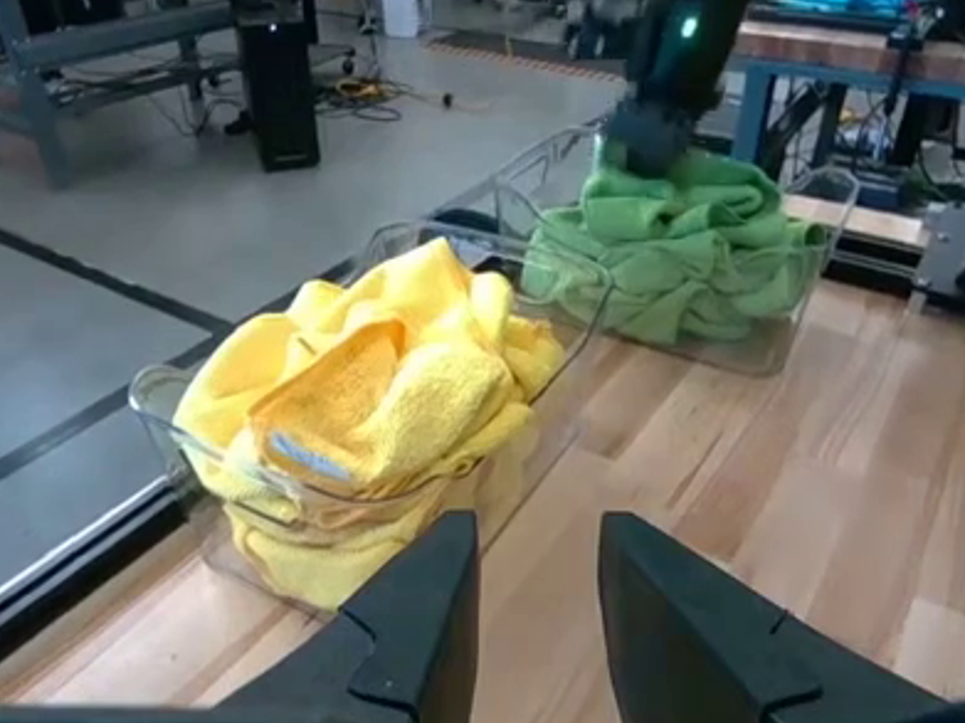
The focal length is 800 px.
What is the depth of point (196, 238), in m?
2.914
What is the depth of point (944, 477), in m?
0.495
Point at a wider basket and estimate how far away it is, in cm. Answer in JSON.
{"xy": [329, 519], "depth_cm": 34.9}
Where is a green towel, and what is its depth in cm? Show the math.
Location: (697, 243)
Edges: (560, 207), (806, 289)
Apparent size = √((806 - 560)² + (289 - 207)²) = 259 px
True size ≈ 19.3 cm
Depth = focal length · true size / apparent size = 800 · 19.3 / 259 = 59.6 cm
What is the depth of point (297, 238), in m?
2.926
